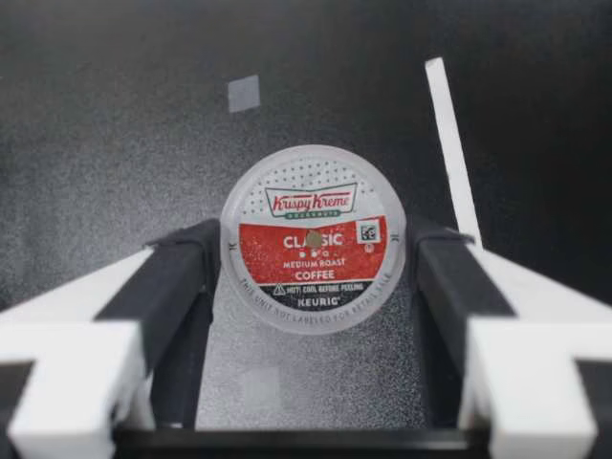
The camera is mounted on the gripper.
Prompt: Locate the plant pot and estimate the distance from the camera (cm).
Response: Not in view

Prompt: how far is it pixel [548, 339] to pixel [124, 116]
Use cm.
Response: 33.9 centimeters

Prompt: Locate the coffee capsule and estimate the distance from the camera (cm).
Response: [315, 240], 12.5 centimeters

